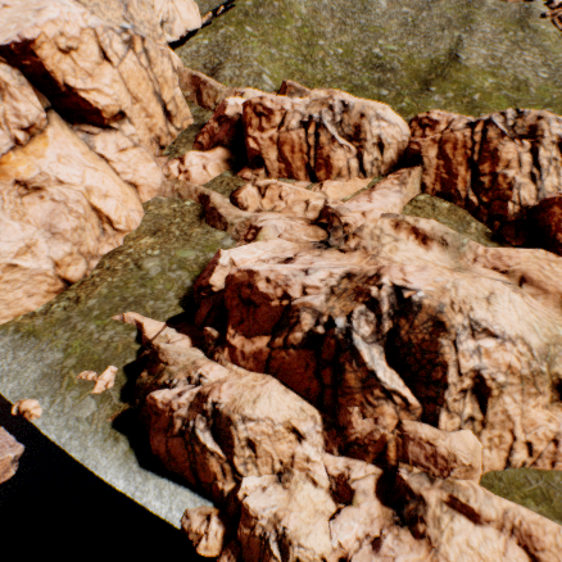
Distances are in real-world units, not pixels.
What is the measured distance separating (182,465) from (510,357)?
1632 centimetres

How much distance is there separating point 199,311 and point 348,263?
1035 cm

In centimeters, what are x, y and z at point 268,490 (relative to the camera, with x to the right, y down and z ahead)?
(-48, 939, 1858)

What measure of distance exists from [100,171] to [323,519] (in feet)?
105

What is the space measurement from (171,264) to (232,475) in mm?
17796

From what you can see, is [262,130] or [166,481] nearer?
[166,481]

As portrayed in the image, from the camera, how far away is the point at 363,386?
18.8 metres

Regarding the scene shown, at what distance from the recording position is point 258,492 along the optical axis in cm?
1871

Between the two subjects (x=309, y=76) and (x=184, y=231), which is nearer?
(x=184, y=231)

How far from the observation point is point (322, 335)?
20.0m

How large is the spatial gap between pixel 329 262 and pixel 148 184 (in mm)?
22423

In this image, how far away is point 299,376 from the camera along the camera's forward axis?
2061 centimetres

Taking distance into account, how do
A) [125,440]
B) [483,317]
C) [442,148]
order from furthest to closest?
1. [442,148]
2. [125,440]
3. [483,317]

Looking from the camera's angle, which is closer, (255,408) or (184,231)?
(255,408)

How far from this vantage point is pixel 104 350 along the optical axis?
2640 centimetres

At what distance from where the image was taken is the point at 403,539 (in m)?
16.2

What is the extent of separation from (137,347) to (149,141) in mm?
26553

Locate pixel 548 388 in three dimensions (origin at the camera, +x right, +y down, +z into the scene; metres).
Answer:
(13.40, 5.36, 19.67)

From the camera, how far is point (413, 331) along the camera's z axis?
19.2 metres

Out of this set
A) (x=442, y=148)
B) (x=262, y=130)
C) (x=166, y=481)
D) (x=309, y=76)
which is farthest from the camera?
(x=309, y=76)

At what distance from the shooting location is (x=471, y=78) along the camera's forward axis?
5537 cm

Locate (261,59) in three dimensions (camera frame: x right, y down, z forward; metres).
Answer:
(-2.66, -31.77, 58.89)

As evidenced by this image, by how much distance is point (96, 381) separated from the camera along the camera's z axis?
81.2 ft
